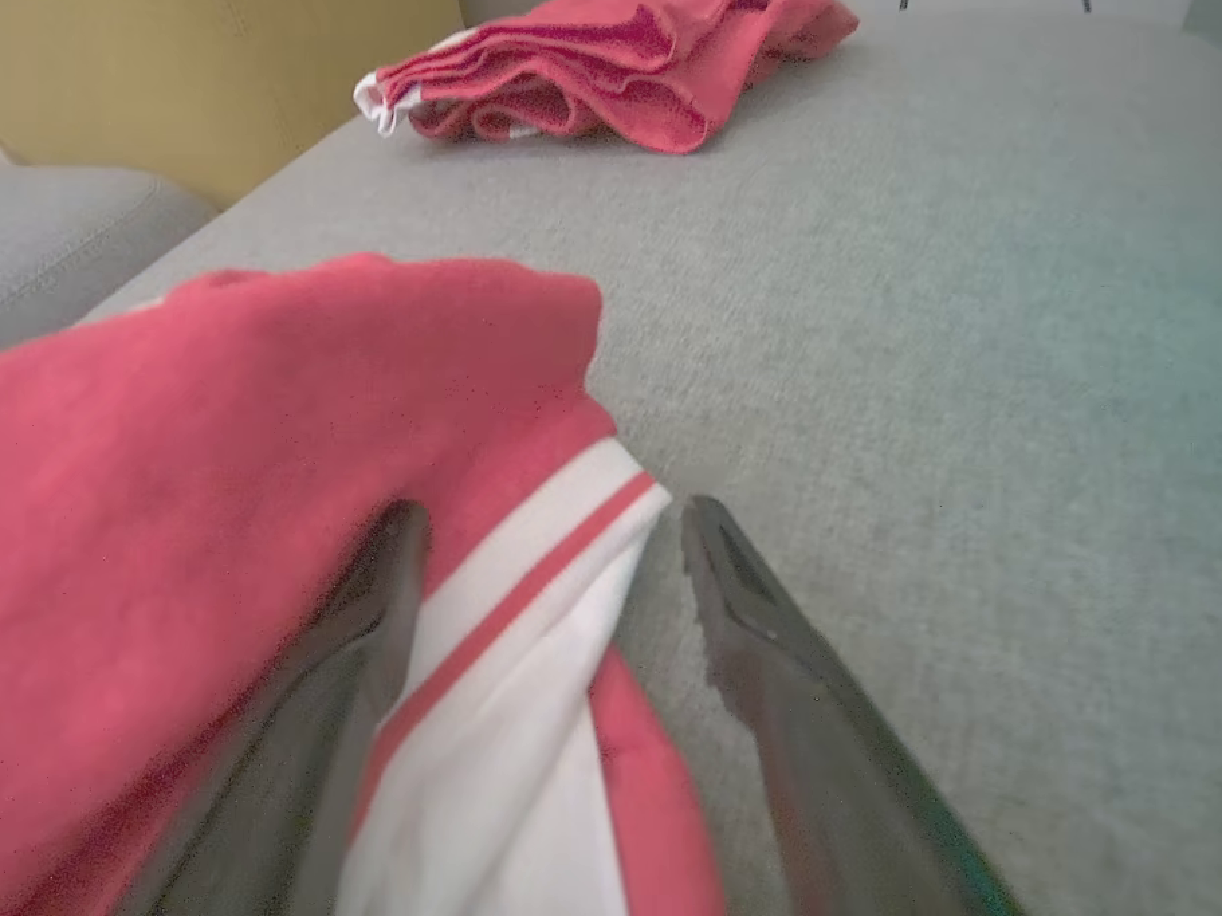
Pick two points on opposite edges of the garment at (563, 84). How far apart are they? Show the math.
Physical size ≈ 21.0 cm
Opposite edges: (378, 124), (857, 22)
Apparent size = √((857 - 378)² + (124 - 22)²) = 490 px
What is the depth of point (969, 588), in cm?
11.9
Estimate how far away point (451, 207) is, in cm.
25.9
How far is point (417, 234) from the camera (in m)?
0.24
